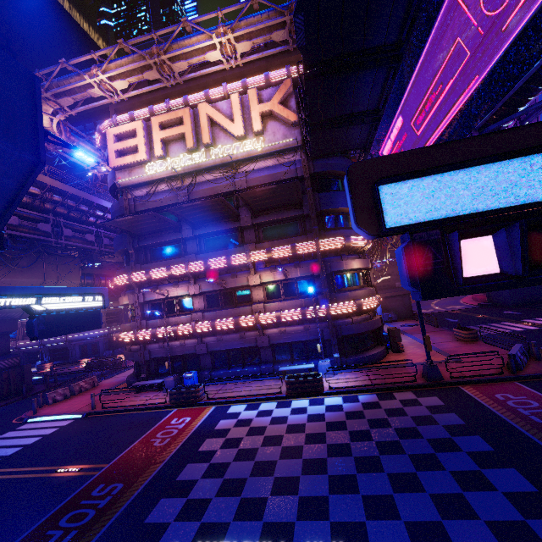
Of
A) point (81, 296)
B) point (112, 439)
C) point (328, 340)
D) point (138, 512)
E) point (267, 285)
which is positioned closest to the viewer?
point (138, 512)

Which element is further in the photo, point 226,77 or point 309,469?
point 226,77

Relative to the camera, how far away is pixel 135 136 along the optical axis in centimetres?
2252

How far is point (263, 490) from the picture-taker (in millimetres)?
8641

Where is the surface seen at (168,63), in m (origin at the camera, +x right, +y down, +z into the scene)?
(-7.47, -15.15, 19.83)

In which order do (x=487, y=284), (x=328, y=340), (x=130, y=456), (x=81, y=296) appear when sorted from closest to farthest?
(x=487, y=284), (x=81, y=296), (x=130, y=456), (x=328, y=340)

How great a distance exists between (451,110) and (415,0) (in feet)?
12.8

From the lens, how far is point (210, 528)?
24.6 feet

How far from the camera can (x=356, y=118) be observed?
617 inches

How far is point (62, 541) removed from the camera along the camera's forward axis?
7.79 meters

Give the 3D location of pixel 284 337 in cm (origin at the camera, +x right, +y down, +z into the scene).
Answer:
(98, 498, 2031)

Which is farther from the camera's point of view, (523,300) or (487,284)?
(523,300)

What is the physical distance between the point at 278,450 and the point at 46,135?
1443 cm

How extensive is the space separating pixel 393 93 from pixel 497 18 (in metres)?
6.20

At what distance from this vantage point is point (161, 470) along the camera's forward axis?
34.7 ft

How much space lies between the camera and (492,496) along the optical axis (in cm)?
717

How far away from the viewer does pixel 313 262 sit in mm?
20281

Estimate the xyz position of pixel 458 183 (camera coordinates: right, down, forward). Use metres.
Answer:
(2.04, -0.95, 2.95)

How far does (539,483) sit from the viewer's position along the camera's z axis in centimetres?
739

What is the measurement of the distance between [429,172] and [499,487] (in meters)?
9.46

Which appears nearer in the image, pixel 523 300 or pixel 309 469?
pixel 309 469

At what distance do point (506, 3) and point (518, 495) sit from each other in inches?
498

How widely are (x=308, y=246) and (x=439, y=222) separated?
1673 centimetres
